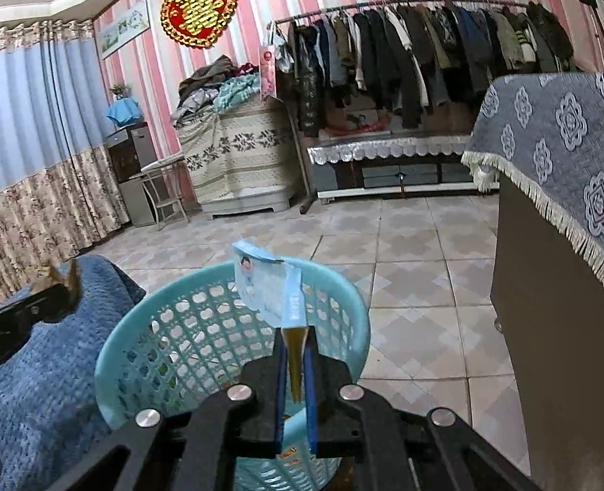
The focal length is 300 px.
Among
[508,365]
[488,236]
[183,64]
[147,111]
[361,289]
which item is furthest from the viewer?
[147,111]

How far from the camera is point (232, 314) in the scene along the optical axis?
35.6cm

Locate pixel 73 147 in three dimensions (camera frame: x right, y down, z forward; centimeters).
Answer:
(-221.0, -99.0, 215.5)

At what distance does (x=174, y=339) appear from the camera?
31.4 centimetres

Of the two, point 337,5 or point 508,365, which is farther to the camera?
point 337,5

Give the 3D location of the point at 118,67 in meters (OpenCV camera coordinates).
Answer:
(-1.924, -1.922, 2.309)

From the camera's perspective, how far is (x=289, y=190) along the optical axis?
6.929 ft

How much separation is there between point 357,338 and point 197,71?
7.508ft

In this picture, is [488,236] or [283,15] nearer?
[488,236]

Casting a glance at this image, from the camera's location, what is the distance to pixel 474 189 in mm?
1697

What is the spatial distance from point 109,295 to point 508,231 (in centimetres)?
84.0

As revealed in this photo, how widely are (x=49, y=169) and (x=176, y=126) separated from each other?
4.568ft

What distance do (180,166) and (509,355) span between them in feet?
8.844

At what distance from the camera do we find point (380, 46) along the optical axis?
4.482ft

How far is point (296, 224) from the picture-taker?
1.820 metres

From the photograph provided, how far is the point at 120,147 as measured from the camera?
2.441m

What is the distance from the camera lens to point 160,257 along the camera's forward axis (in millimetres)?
1846

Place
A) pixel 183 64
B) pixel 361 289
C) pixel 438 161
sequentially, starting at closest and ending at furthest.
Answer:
pixel 361 289 < pixel 438 161 < pixel 183 64

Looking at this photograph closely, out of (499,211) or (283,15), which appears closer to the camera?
(499,211)

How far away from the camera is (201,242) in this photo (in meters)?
1.893

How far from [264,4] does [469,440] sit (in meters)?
2.639

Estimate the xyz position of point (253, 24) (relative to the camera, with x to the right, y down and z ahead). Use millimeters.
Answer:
(-373, -1775, 1890)

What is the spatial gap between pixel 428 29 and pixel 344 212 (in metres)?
1.270
